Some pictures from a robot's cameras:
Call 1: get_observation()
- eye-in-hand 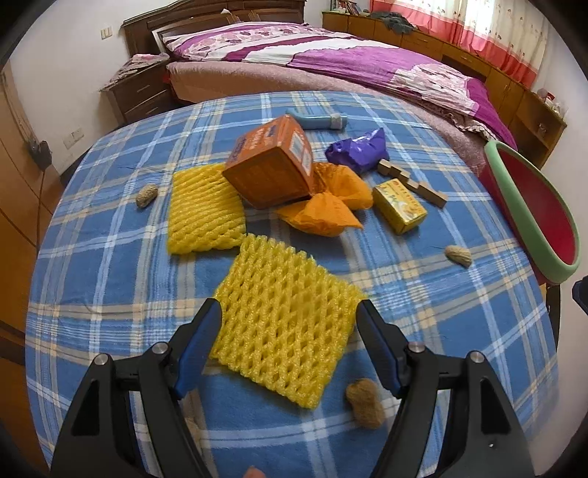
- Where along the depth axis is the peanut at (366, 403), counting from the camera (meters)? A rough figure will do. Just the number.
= 0.09
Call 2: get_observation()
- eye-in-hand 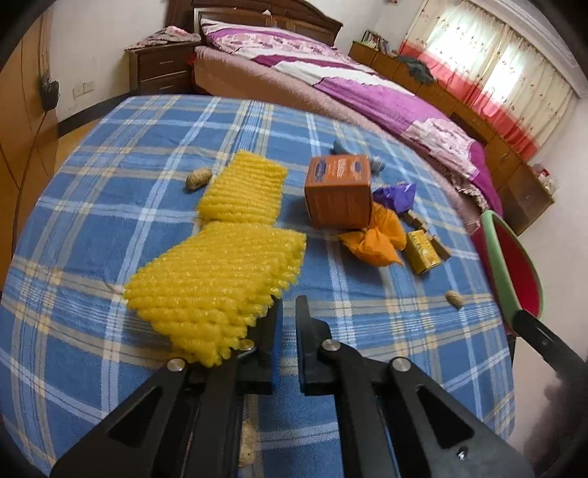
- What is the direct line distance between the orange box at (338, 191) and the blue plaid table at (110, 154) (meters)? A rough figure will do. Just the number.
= 0.23
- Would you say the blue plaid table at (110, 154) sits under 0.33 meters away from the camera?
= Yes.
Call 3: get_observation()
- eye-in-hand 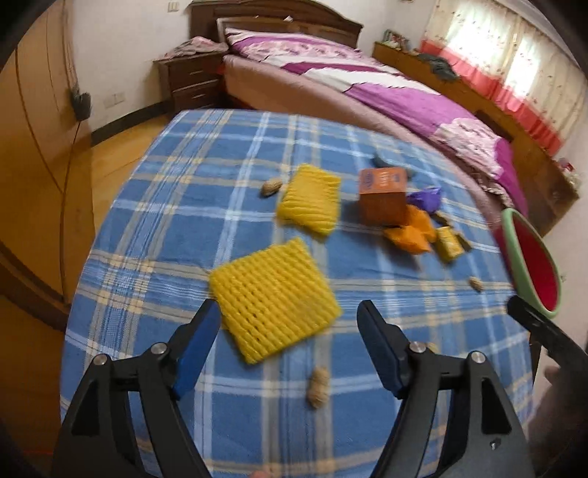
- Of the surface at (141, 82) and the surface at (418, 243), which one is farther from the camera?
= surface at (141, 82)
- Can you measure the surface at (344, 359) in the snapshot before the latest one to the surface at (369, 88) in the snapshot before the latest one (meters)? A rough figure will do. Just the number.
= 1.29
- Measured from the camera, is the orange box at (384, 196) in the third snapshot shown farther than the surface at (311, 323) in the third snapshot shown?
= Yes.
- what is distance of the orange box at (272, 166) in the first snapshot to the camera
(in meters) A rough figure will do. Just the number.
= 0.13
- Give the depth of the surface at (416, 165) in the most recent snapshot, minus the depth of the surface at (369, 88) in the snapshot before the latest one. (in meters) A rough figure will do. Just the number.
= -0.60
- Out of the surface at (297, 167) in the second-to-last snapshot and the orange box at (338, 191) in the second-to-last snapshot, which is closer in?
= orange box at (338, 191) in the second-to-last snapshot
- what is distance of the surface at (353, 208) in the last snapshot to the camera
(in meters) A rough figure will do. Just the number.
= 0.25
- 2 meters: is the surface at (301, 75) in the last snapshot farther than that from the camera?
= No.
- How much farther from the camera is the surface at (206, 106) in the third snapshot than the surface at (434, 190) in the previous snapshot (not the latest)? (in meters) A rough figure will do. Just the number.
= 1.02
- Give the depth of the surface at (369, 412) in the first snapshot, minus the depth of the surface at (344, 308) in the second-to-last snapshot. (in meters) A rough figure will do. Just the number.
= -0.06
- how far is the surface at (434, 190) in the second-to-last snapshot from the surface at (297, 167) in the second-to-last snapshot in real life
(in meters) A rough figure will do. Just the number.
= 0.25
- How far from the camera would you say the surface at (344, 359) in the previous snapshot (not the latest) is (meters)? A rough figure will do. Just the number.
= 0.07
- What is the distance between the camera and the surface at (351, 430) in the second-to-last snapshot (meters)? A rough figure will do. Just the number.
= 0.04
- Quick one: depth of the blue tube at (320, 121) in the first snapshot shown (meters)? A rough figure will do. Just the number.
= 0.23
